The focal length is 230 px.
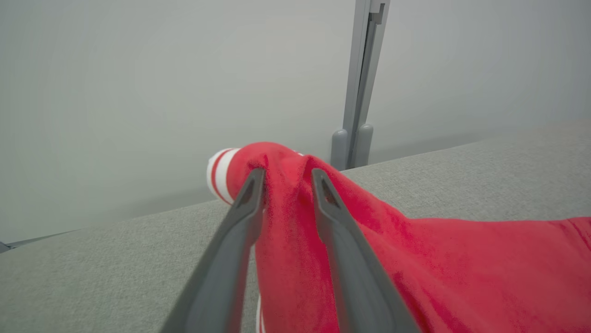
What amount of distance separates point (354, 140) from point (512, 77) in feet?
1.339

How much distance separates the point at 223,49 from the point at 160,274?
1.116 feet

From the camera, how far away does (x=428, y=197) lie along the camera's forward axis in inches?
9.83

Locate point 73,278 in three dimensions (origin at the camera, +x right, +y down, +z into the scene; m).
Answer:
(-0.218, 0.117, 0.207)

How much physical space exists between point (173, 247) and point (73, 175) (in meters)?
0.445

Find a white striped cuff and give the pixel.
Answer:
[221, 174]

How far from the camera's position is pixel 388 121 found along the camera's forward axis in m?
0.543

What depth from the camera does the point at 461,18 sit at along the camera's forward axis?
1.354 ft

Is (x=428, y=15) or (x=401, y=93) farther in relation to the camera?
(x=401, y=93)

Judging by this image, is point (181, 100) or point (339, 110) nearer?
point (181, 100)

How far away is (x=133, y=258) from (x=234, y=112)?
0.305 meters

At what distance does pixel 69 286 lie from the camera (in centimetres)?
20.1

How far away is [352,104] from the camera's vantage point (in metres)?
0.492

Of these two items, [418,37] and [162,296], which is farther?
[418,37]

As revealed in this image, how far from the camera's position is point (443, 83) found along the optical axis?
0.499 metres

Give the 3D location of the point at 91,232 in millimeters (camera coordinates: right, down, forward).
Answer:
(-241, 87, 255)

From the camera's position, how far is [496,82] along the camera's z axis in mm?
521

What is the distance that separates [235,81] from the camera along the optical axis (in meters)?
0.414
